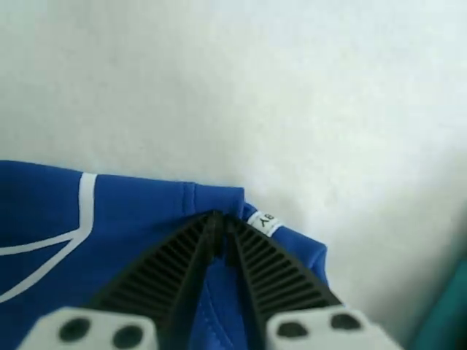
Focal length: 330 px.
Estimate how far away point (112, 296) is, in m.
0.087
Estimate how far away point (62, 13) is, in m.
0.109
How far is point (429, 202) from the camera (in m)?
0.123
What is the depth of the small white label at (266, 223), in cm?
11.8
